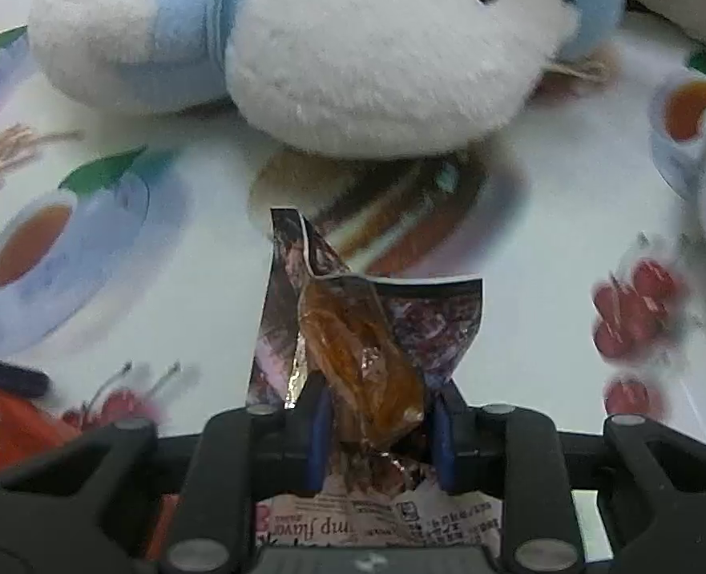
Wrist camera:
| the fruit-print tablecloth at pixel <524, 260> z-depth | 21 centimetres |
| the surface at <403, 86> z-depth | 17 centimetres |
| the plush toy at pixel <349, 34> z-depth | 17 centimetres |
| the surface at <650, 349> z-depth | 19 centimetres |
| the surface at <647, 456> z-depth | 8 centimetres |
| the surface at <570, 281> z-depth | 21 centimetres |
